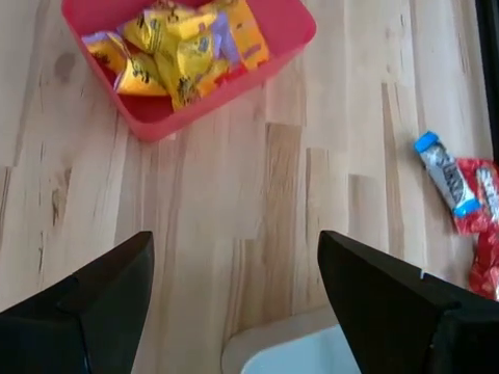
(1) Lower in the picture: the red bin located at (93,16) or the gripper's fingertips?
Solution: the gripper's fingertips
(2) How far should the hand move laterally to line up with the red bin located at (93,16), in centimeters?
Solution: left: 11.0 cm
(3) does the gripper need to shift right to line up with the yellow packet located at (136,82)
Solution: no
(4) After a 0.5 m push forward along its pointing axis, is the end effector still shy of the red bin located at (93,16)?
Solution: no
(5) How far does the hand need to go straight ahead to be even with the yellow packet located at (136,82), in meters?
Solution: approx. 0.200 m
